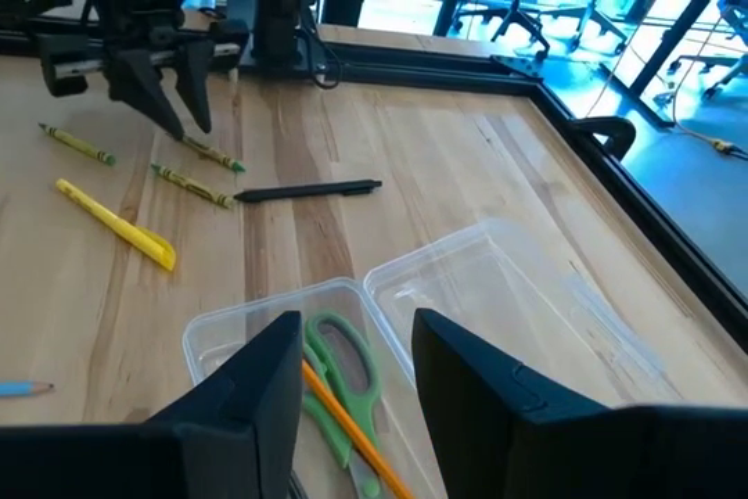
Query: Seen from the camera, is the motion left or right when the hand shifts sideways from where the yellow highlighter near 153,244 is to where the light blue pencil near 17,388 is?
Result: left
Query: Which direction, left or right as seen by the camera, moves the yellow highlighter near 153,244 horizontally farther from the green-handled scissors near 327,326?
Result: left
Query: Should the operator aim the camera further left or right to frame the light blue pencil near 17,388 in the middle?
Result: left
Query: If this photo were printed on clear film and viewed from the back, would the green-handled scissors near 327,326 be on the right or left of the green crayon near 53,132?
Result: left
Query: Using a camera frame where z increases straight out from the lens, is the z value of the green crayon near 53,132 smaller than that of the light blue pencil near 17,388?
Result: no
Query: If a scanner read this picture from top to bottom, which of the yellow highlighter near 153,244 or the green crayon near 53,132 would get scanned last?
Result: the yellow highlighter
